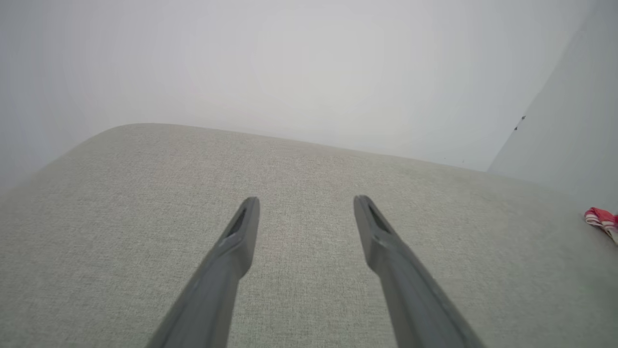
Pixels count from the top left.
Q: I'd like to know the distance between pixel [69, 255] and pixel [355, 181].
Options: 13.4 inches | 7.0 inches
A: 13.4 inches
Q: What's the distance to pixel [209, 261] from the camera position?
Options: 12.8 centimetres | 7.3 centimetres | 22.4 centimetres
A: 7.3 centimetres
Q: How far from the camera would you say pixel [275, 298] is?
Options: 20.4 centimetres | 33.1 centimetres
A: 20.4 centimetres
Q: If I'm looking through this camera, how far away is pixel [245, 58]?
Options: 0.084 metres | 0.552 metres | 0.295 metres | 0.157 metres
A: 0.552 metres
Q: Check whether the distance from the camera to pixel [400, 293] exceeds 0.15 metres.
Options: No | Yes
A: No
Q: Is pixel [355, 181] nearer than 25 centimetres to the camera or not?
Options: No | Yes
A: No
